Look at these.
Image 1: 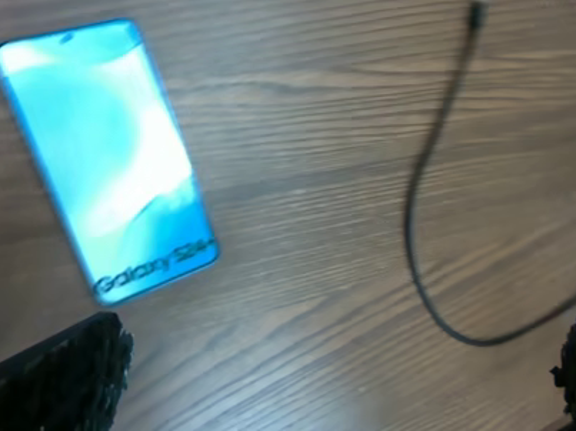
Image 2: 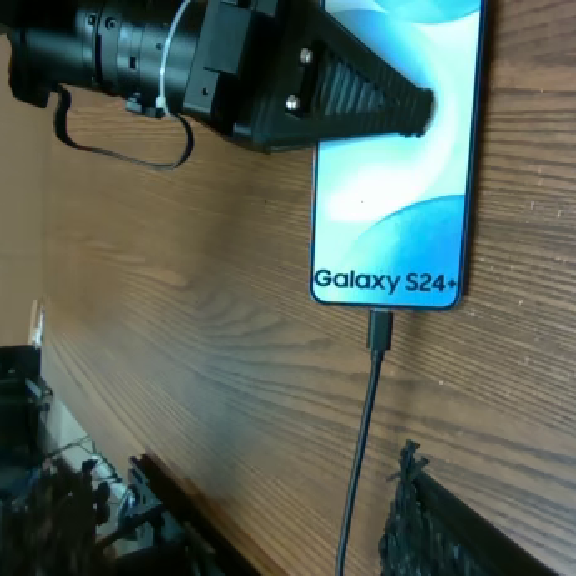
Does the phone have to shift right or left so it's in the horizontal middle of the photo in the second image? left
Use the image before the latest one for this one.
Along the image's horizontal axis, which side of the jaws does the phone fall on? left
